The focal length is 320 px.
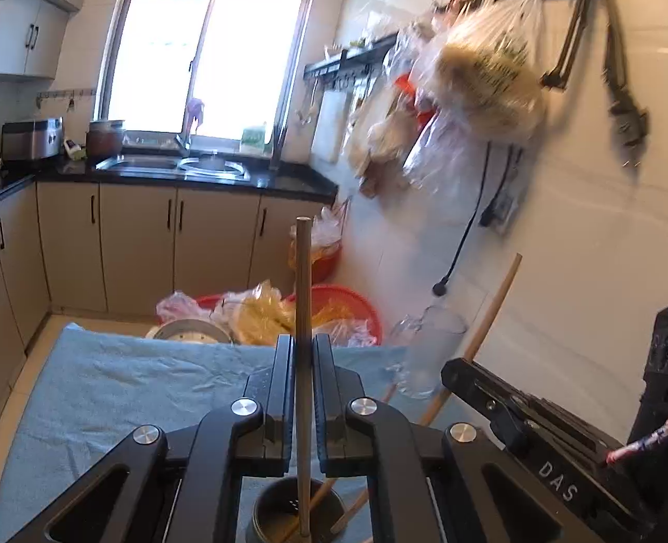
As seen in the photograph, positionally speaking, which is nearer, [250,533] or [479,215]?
[250,533]

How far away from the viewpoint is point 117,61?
123.6 centimetres

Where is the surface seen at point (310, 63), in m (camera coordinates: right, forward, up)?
(-0.111, 1.561, 1.199)

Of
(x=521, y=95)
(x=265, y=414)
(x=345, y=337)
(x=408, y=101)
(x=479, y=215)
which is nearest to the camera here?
(x=265, y=414)

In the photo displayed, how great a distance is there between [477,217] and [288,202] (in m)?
0.91

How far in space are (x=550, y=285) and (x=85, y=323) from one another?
1.83 meters

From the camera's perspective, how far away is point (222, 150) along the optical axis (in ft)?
5.46

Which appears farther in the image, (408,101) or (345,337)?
(345,337)

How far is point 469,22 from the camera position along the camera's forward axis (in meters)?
0.41

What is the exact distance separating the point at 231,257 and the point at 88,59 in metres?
1.47

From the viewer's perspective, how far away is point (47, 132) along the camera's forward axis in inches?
34.22

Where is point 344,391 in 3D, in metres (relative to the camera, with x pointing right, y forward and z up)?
(0.004, 0.089, -0.035)

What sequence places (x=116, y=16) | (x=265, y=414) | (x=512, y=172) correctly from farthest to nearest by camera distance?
1. (x=116, y=16)
2. (x=512, y=172)
3. (x=265, y=414)

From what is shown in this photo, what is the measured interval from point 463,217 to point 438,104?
0.823 feet

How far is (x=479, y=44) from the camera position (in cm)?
39.4

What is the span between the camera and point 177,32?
129.4 centimetres

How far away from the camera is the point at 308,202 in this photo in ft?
4.59

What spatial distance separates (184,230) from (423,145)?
1.07 metres

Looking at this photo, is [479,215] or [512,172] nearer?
[512,172]

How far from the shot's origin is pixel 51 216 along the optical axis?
998 millimetres

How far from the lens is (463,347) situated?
67.7 cm

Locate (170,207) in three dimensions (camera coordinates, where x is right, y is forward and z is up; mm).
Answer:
(-688, 1204, 268)

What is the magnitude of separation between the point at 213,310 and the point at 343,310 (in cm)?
39.2
